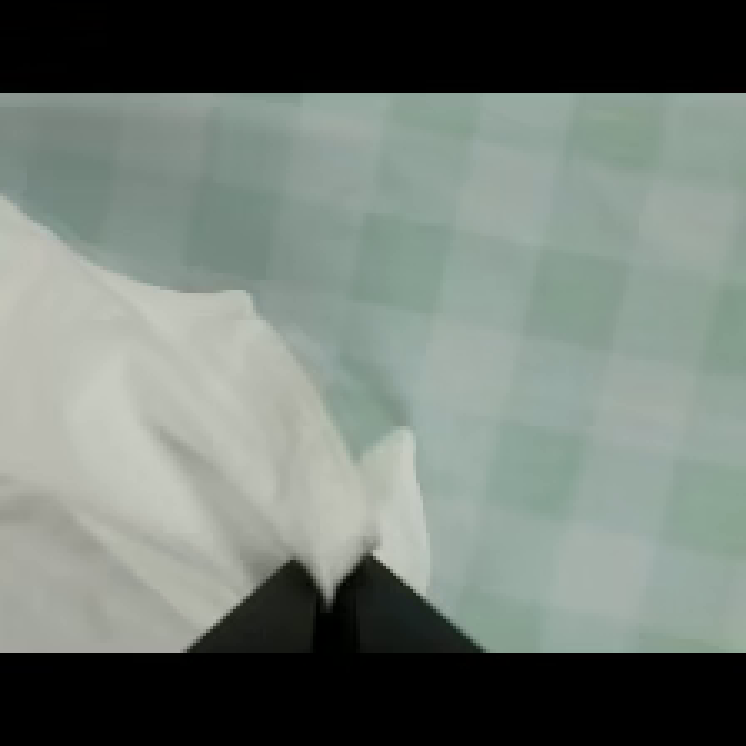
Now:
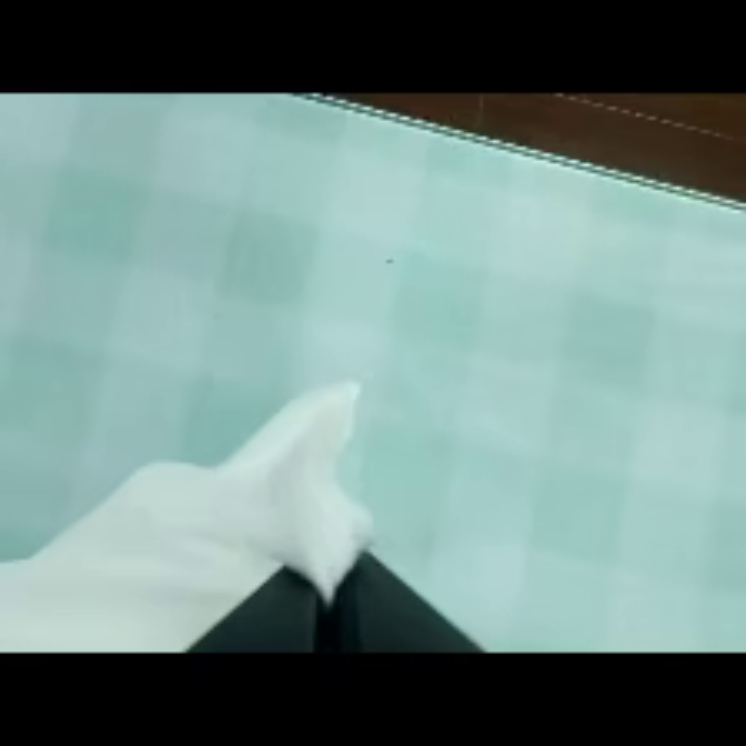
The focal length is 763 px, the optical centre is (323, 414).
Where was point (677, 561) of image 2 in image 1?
[683, 352]
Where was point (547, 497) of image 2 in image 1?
[548, 292]
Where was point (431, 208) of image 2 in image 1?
out of view
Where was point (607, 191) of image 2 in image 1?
out of view
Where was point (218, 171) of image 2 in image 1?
out of view
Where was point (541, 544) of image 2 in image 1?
[540, 338]
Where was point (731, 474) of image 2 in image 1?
out of view
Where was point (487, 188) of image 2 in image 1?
out of view
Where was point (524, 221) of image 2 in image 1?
out of view
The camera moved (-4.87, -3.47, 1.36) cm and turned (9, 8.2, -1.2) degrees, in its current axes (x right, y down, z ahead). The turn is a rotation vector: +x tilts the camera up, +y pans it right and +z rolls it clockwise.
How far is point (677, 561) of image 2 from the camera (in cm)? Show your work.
Match in image 1: (683, 352)
Lens distortion: small
Corrected for the turn = (683, 352) rotated by (-9, -8.2, 1.2) degrees = (557, 478)
Shift in x = 557 - 677 = -120 px
Pixels from centre = 557 - 323 = 234 px
Depth = (focal length * move right - pixels from centre * move ahead) / shift = (763 * (-4.87) - 234 * 1.36) / (-120) = (-3715.81 - 318.24) / (-120) = -4034.05 / (-120) = 33.6 cm
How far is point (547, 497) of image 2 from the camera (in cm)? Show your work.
Match in image 1: (548, 292)
Lens distortion: small
Corrected for the turn = (548, 292) rotated by (-9, -8.2, 1.2) degrees = (432, 418)
Shift in x = 432 - 547 = -115 px
Pixels from centre = 432 - 323 = 109 px
Depth = (focal length * move right - pixels from centre * move ahead) / shift = (763 * (-4.87) - 109 * 1.36) / (-115) = (-3715.81 - 148.24) / (-115) = -3864.05 / (-115) = 33.6 cm
